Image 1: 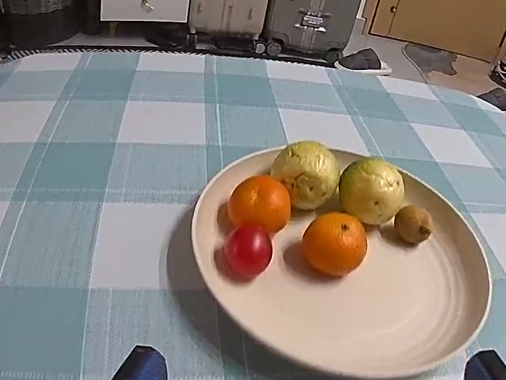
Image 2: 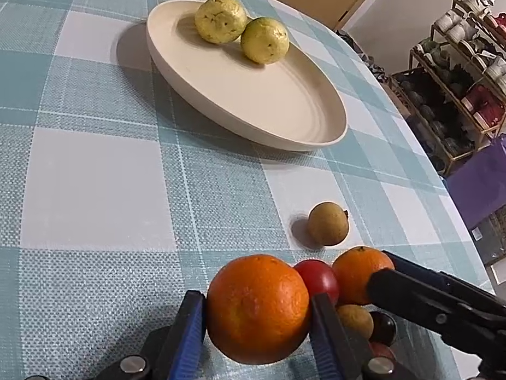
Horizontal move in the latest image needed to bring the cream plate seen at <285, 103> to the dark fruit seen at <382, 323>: right.
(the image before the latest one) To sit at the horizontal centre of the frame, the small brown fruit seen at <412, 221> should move left.
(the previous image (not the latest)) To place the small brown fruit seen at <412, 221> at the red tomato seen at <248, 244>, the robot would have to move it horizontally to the left in the image.
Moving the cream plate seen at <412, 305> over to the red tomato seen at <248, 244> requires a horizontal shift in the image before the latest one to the left.
